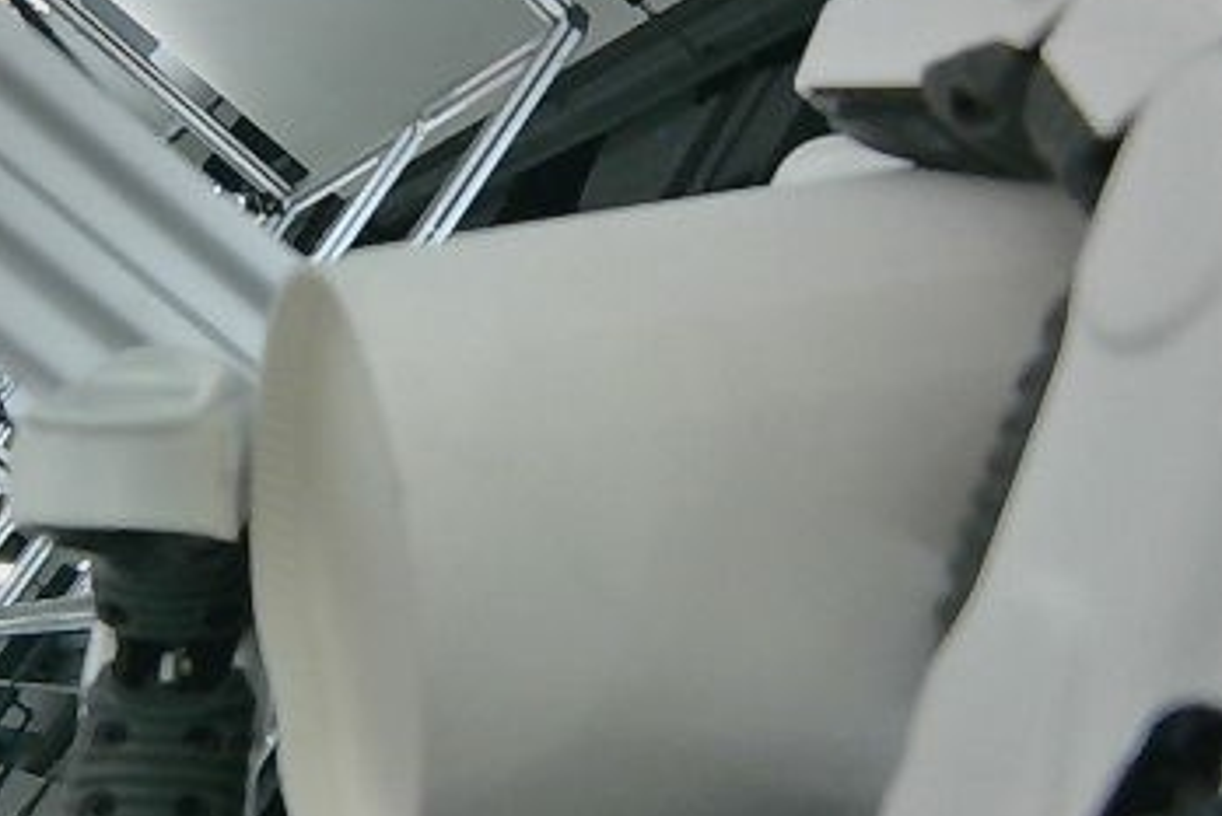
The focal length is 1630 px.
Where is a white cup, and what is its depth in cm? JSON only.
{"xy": [618, 481], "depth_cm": 10.5}
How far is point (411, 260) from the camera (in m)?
0.118
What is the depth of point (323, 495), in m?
0.118
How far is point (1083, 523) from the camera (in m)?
0.087
